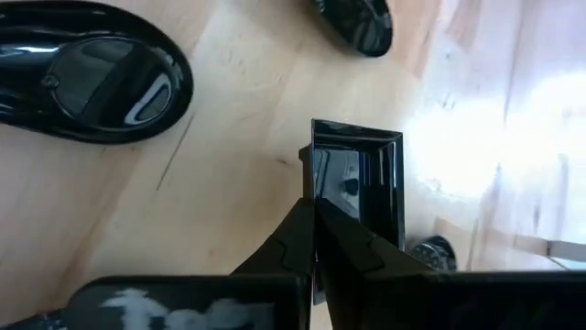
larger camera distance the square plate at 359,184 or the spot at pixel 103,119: The square plate at 359,184
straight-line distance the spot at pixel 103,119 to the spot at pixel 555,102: 14.8 inches
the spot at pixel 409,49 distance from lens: 7.7 inches
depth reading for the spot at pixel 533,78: 10.7 inches
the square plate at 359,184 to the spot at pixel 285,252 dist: 3.0 inches
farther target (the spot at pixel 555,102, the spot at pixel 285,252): The spot at pixel 555,102
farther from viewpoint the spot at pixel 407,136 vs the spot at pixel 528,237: The spot at pixel 528,237
